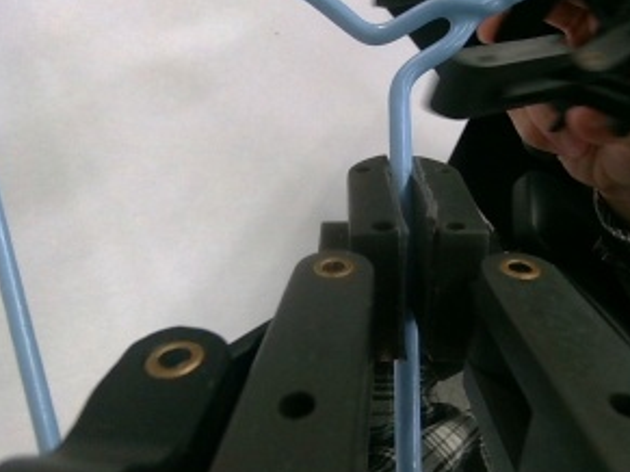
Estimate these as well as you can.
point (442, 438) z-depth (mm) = 282
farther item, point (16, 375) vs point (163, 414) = point (16, 375)
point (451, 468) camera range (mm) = 274
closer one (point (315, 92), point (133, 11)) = point (133, 11)
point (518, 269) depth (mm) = 77
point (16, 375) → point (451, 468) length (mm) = 231
